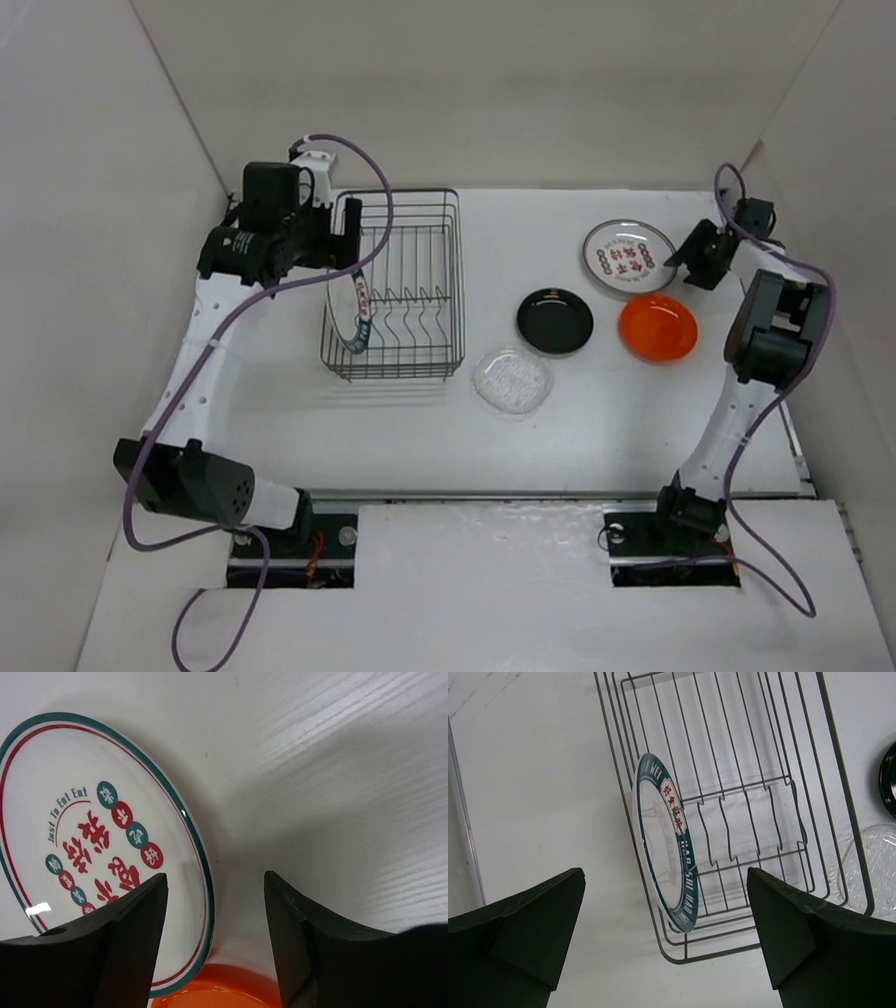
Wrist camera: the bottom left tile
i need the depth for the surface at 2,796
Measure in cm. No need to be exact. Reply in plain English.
The surface at 2,796 appears at a camera distance of 23 centimeters.
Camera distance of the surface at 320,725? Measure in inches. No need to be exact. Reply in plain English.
Seen from the camera, the surface at 320,725 lies at a depth of 5 inches.
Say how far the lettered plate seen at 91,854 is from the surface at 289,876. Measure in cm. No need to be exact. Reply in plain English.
The 3D distance between the lettered plate seen at 91,854 and the surface at 289,876 comes to 15 centimeters.
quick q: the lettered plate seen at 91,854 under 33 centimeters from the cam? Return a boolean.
true
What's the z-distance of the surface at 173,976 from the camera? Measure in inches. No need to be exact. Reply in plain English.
The camera is separated from the surface at 173,976 by 8 inches.
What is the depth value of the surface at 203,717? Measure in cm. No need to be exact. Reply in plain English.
The surface at 203,717 sits 14 centimeters from the camera.
